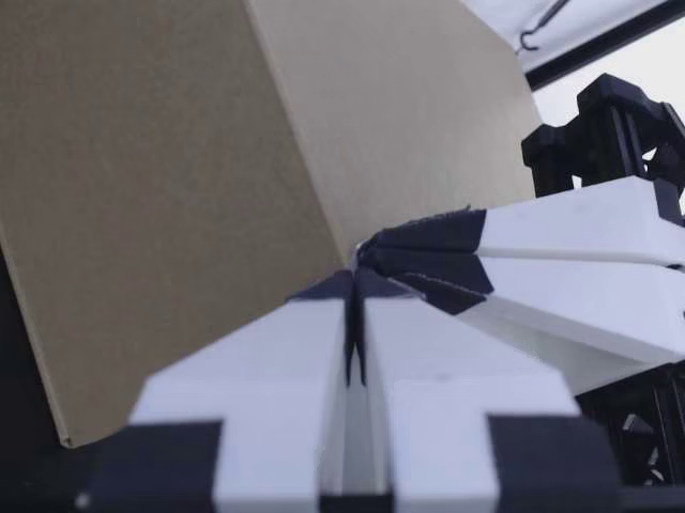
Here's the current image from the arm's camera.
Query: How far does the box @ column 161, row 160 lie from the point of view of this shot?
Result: 19.6 centimetres
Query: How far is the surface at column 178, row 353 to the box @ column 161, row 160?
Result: 5.6 centimetres
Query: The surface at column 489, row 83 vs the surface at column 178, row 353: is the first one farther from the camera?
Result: Yes
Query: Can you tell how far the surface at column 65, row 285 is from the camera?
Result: 21.7 centimetres
